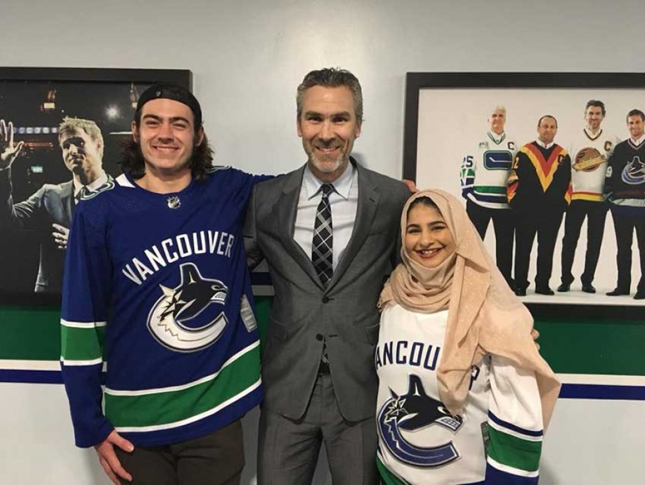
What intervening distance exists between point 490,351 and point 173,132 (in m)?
0.99

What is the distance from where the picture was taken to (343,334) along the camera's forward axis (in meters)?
1.24

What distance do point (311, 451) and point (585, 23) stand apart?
163 centimetres

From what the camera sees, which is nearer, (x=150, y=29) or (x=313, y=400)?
(x=313, y=400)

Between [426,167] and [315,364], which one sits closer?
[315,364]

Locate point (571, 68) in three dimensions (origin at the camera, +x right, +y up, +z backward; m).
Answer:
(0.83, 0.58, -1.50)

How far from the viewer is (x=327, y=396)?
1258 millimetres

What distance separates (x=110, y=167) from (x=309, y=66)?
0.76m

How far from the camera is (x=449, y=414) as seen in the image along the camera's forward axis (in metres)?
1.12

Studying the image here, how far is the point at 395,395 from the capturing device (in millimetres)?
1163

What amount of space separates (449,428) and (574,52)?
4.18 feet

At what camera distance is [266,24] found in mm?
1513

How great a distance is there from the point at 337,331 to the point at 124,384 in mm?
595

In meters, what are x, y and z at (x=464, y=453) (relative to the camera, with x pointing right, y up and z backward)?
(0.36, -0.52, -1.12)

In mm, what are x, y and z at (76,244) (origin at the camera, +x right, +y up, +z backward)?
(-636, -6, -1161)

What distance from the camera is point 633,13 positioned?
4.88 feet

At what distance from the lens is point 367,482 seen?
50.1 inches

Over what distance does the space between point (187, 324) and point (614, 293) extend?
1406mm

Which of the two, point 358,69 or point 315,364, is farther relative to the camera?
point 358,69

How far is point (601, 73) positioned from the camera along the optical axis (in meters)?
1.47

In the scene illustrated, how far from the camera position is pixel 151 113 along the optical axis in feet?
3.94
